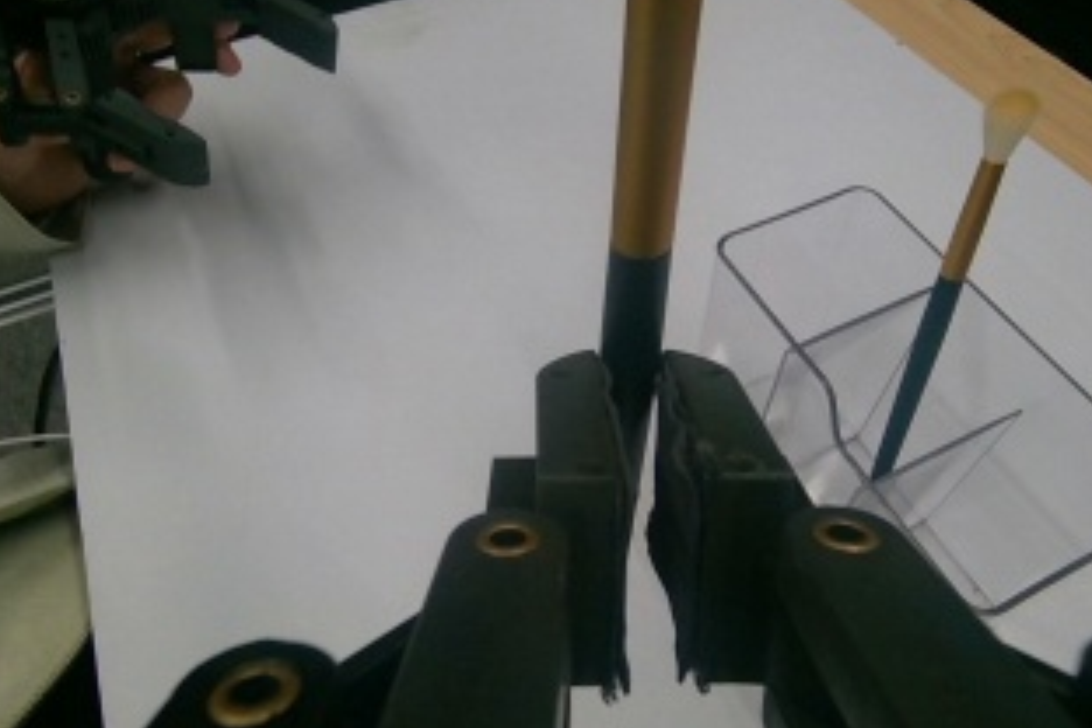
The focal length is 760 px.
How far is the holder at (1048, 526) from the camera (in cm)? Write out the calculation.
Physical size ≈ 14.5 cm
Edges: (730, 233), (1076, 564)
Size in pixels = √((1076 - 730)² + (564 - 233)²) = 479 px
Depth = focal length · physical size / size in pixels = 760 · 14.5 / 479 = 23.0 cm
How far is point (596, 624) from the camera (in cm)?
7.5
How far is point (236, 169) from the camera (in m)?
0.419
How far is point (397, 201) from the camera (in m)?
0.402
